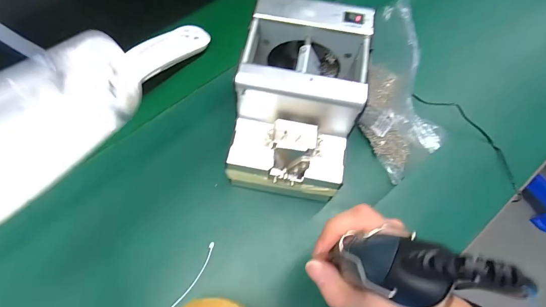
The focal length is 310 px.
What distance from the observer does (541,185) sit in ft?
3.50

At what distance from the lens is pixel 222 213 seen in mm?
441

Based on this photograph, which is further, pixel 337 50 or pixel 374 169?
pixel 374 169

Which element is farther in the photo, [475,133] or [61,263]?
[475,133]

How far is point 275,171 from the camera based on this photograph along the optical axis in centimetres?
33.3

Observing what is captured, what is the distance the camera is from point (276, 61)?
39.9 cm

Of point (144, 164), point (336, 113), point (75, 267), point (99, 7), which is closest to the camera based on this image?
point (336, 113)

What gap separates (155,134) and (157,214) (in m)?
0.11

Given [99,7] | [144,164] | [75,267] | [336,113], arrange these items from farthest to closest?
[99,7], [144,164], [75,267], [336,113]

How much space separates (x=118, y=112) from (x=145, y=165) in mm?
222

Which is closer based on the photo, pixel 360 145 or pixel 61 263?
pixel 61 263

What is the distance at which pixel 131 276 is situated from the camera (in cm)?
39.3

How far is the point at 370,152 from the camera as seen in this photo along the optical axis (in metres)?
0.43

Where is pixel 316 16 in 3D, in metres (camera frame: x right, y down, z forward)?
(0.044, -0.142, 0.330)

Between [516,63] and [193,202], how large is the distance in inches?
22.75

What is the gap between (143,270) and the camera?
402 millimetres

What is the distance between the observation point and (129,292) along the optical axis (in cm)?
38.7

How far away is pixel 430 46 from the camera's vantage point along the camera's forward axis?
0.58 m

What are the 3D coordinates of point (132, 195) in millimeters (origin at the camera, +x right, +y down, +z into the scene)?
(-189, 57, 418)

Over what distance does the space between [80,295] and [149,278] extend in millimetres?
77

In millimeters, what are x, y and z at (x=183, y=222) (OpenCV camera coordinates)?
(-125, 96, 433)

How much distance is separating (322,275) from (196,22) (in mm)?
432

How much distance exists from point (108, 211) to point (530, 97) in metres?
0.66
